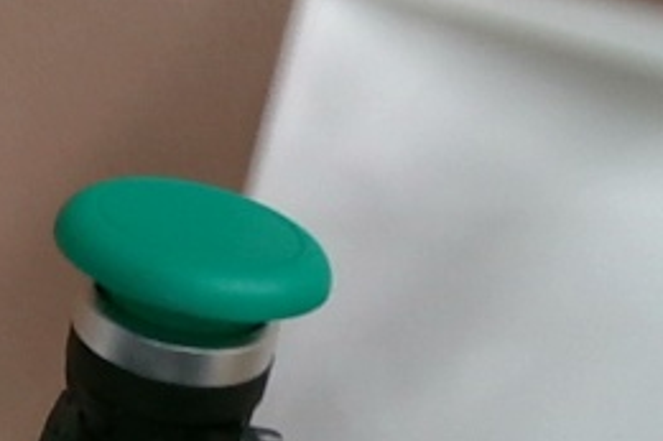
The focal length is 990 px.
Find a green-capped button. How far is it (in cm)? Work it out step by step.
Pixel: (197, 263)
Edges: (56, 236), (326, 290)
Apparent size = √((326 − 56)² + (290 − 236)²) = 275 px
True size ≈ 3.7 cm
Depth = focal length × true size / apparent size = 990 × 3.7 / 275 = 13.3 cm
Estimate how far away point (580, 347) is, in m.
0.25
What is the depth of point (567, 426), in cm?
25.2
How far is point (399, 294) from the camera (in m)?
0.25
